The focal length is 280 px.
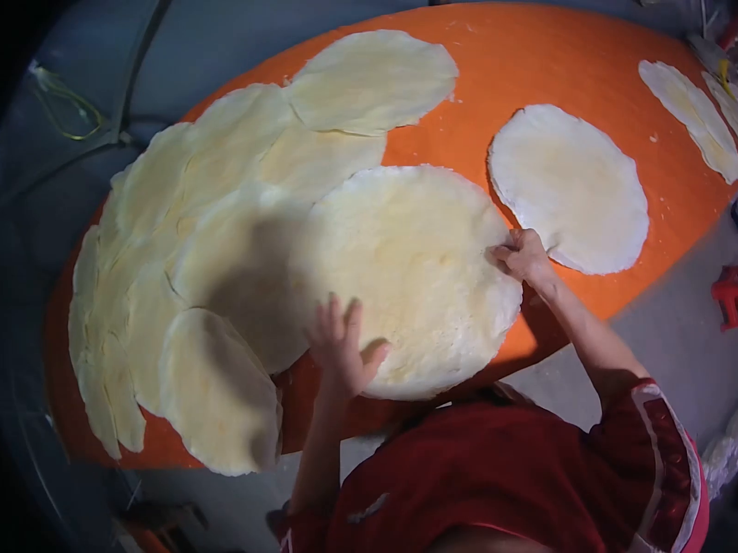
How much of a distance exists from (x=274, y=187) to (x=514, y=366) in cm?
54.2

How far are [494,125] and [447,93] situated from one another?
11.8cm

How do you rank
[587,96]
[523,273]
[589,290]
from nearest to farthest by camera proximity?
[523,273], [589,290], [587,96]

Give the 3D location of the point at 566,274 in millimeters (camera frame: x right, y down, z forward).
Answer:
(336, -4, 400)

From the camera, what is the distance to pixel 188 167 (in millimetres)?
576

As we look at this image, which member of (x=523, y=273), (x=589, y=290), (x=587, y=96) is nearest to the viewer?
(x=523, y=273)

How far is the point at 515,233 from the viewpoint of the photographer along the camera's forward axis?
367 millimetres

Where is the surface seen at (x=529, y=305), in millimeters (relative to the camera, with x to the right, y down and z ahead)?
(261, 48, 411)

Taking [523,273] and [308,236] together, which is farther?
[308,236]

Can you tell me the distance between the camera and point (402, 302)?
0.445 meters

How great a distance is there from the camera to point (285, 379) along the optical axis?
0.460 meters

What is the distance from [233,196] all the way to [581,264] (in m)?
0.682

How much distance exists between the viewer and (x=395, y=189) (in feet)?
1.534

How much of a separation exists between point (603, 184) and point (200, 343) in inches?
33.34

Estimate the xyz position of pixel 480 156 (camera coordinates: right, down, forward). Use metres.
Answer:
(0.201, -0.225, 0.464)

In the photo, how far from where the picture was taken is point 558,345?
1.303 feet

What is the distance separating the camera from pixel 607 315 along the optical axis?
0.392m

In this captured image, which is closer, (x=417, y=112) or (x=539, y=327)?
(x=539, y=327)

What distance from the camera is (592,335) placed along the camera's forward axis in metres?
0.267

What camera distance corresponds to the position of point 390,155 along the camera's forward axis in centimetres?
48.7

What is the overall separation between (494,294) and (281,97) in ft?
2.044

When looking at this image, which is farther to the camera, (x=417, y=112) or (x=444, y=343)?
(x=417, y=112)

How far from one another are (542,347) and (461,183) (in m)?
0.313
